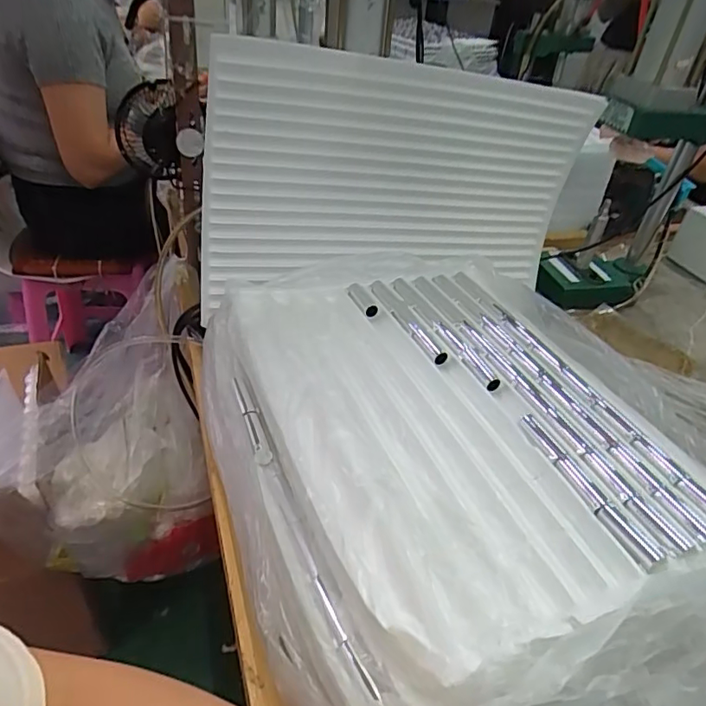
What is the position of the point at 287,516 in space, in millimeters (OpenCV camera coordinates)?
(-51, 129, 428)

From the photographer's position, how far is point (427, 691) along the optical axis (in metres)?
0.307

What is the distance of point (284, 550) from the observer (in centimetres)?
39.1

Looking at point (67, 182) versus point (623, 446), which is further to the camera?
point (67, 182)

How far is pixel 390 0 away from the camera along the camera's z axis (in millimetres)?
569

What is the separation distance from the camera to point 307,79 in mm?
568

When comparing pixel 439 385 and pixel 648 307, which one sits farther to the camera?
pixel 648 307

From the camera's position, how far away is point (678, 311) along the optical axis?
887mm

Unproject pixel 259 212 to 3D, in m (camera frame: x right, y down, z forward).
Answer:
(-0.111, -0.168, 0.648)

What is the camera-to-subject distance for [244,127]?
57.6 cm

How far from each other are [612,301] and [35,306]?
5.193ft

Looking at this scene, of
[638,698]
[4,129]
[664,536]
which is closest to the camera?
[638,698]

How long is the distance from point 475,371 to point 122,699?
0.379 m

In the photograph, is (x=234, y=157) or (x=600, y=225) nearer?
(x=234, y=157)

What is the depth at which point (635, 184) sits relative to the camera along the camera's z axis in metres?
1.054

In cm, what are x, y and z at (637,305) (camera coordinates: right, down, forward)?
(47.0, -7.8, 90.0)

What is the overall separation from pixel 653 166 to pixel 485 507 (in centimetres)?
90.8

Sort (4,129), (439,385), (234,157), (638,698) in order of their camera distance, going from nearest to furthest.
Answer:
(638,698)
(439,385)
(234,157)
(4,129)

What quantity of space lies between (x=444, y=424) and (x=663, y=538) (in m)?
0.179

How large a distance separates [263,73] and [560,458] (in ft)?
1.516

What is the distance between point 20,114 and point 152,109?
53.2 cm

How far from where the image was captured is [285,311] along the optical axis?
1.892ft

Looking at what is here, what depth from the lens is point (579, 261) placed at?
34.64 inches
